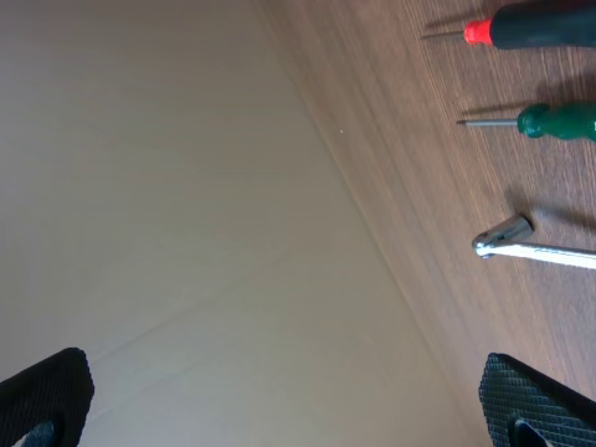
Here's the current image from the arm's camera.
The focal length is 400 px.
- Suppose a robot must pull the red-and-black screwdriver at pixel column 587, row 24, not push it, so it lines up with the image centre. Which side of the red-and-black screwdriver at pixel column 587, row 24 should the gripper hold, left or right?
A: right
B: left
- B
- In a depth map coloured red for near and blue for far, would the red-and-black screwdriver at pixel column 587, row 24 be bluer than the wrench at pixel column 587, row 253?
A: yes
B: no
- B
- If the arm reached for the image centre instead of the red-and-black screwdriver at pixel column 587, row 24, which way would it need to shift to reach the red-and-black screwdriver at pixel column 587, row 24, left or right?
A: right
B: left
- A
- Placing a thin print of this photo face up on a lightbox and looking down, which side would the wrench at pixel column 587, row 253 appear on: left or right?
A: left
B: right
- B
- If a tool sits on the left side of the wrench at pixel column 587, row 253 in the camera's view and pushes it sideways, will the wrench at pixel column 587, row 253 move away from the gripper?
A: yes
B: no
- A
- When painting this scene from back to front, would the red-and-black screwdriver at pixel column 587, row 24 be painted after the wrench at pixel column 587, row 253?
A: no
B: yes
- B
